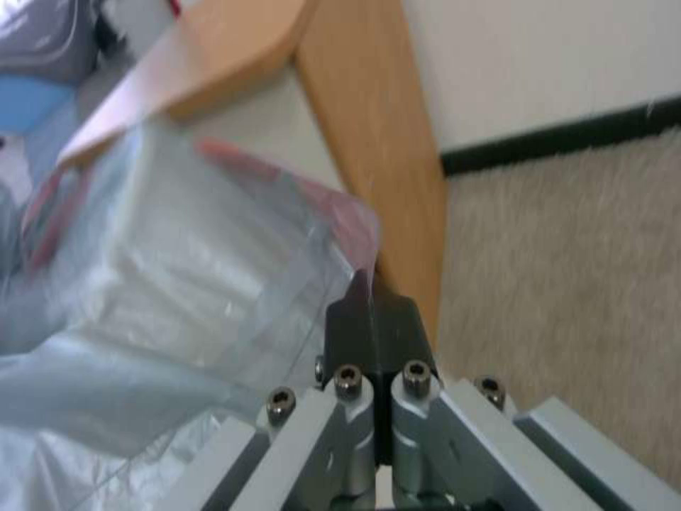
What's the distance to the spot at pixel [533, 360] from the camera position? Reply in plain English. Looks like 52.4 centimetres.
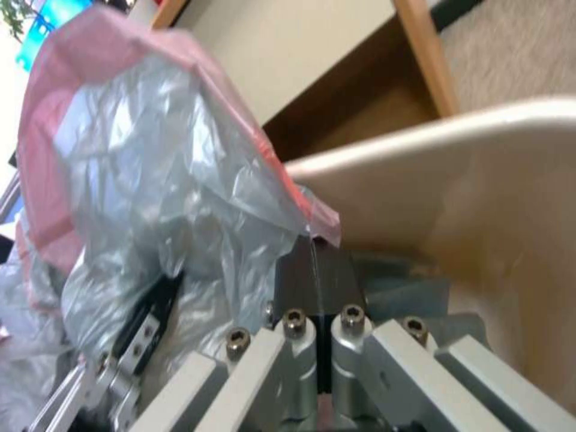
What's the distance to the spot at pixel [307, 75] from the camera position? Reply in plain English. Looks like 39.3 centimetres.
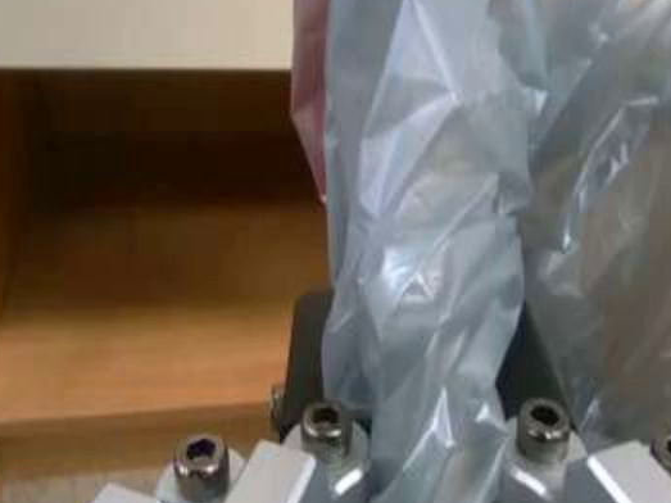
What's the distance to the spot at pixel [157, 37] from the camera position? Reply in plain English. Looks like 32.8 centimetres.
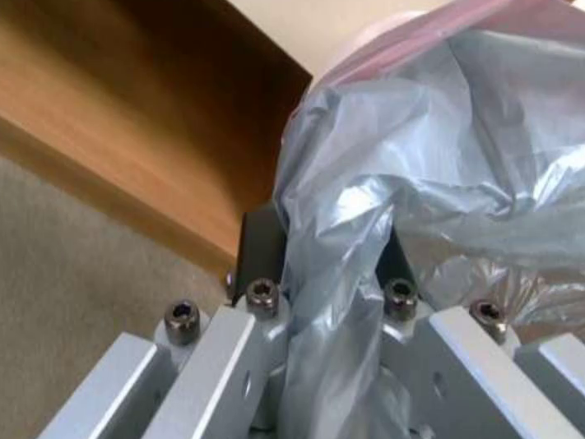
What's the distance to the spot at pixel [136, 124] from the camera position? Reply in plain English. Looks like 44.5 centimetres.
